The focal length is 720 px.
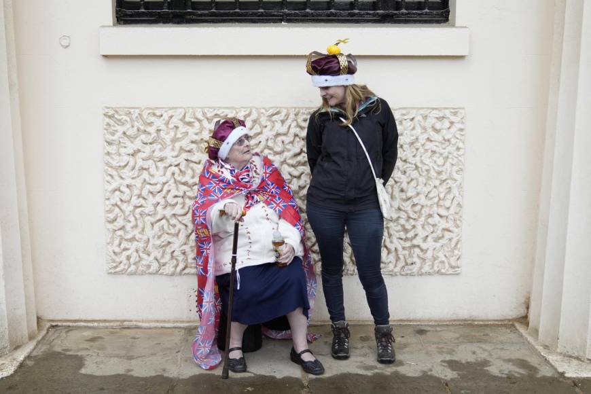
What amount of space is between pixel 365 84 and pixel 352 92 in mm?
388

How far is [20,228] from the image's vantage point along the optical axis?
4.15 meters

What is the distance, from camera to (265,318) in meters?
3.85

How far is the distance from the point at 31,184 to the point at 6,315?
2.63 ft

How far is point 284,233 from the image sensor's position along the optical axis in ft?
12.8

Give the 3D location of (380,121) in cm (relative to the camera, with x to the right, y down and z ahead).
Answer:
(46, -40, 384)

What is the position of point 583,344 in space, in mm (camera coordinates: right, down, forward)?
(1581, 812, 3939)

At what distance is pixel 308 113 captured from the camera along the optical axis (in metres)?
4.25

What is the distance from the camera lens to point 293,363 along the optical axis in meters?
4.01

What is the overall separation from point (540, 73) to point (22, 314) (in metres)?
3.33

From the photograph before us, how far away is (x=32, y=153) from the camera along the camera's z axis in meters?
4.27

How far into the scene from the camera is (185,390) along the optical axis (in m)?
3.70

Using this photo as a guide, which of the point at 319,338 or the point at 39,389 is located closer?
the point at 39,389

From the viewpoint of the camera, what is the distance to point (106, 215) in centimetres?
434

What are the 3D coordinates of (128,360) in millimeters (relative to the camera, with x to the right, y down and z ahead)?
(-939, 920, 4035)

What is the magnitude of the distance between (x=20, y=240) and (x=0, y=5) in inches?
51.4

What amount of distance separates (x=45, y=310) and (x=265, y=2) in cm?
233

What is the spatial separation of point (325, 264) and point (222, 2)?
171 centimetres

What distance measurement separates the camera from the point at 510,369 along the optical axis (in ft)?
12.9
